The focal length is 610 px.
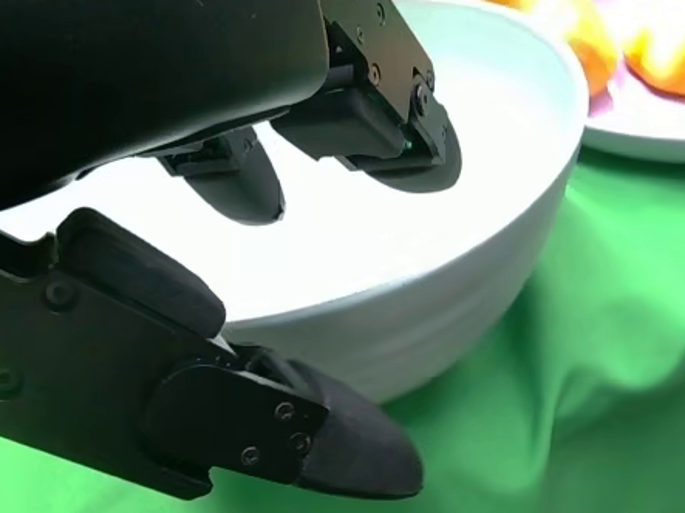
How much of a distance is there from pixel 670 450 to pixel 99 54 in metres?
0.225

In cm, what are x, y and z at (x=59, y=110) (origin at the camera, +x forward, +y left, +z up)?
(7.0, 3.3, 1.7)

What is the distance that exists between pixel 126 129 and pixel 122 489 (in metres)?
0.178

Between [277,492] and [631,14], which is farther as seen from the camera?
[631,14]

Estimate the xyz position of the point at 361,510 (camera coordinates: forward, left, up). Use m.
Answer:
(0.194, -0.006, -0.081)

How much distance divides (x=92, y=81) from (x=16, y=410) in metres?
0.054

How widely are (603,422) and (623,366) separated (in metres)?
0.022

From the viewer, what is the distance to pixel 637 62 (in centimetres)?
33.7

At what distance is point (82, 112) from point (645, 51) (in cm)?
34.2

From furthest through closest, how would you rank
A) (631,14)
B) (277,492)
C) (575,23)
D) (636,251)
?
(631,14) > (575,23) > (636,251) > (277,492)

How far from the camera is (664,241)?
0.828 feet

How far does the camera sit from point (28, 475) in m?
0.227

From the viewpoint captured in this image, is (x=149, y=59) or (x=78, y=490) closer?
(x=149, y=59)

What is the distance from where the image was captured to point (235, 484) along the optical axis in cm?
20.8

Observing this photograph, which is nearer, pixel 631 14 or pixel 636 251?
pixel 636 251

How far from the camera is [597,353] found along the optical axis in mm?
219

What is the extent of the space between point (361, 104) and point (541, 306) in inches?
5.15

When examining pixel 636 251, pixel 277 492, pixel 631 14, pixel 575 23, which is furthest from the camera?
pixel 631 14

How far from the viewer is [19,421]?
0.094m

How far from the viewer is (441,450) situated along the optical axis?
203mm

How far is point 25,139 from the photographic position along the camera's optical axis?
0.227 ft

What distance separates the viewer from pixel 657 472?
0.709 feet

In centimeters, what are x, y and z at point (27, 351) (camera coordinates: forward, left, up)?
(9.3, 4.8, -1.5)
